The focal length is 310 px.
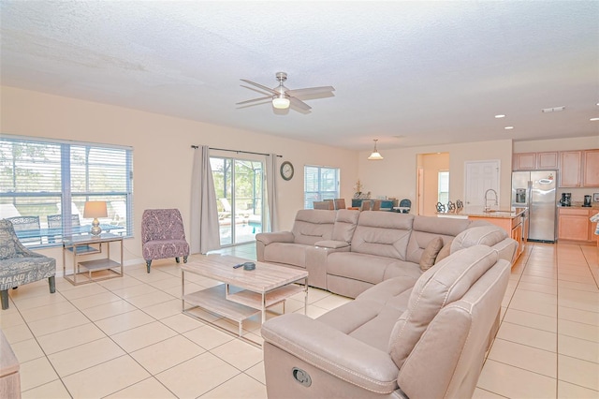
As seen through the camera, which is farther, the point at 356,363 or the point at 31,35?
the point at 31,35

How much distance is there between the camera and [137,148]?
17.1 feet

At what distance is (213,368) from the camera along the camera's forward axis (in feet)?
7.48

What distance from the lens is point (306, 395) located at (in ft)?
4.97

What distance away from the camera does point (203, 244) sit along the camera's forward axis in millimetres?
6066

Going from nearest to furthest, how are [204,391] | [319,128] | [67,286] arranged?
[204,391] < [67,286] < [319,128]

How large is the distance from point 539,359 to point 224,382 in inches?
93.7

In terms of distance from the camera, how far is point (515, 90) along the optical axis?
3.97m

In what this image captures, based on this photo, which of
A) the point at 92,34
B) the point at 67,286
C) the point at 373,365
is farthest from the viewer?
the point at 67,286

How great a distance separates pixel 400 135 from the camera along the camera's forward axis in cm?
729

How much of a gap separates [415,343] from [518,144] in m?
8.90

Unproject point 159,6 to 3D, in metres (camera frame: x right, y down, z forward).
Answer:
(-0.97, -1.34, 2.17)

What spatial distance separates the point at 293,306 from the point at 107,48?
3118mm

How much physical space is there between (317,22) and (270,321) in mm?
2122

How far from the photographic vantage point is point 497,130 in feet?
21.9

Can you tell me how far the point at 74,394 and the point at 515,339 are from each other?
133 inches

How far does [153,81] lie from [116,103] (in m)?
1.46

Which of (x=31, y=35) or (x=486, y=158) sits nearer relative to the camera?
(x=31, y=35)

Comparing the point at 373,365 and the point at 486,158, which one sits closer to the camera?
the point at 373,365

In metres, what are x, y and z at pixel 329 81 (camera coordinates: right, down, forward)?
(0.35, -1.37, 3.63)

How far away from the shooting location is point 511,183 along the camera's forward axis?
781 centimetres

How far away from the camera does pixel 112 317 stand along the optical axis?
3150 millimetres

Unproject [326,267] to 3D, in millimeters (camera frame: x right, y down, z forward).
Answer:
(330, 841, 3881)
